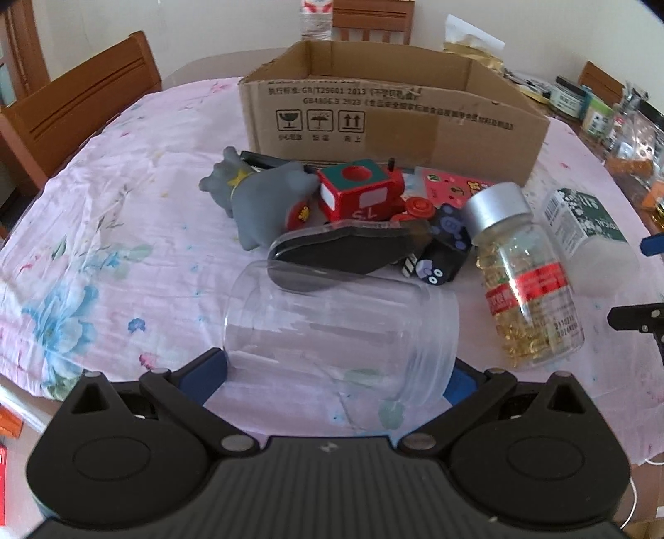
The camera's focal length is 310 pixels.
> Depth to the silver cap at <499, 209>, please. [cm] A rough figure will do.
Roughly 13 cm from the viewpoint.
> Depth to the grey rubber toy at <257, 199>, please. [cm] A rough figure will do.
Roughly 17 cm from the viewpoint.
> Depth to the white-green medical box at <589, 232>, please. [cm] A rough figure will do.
Roughly 15 cm from the viewpoint.
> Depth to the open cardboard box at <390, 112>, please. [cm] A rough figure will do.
Roughly 20 cm from the viewpoint.
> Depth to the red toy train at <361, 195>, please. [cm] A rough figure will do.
Roughly 16 cm from the viewpoint.
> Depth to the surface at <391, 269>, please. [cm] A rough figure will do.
Roughly 18 cm from the viewpoint.
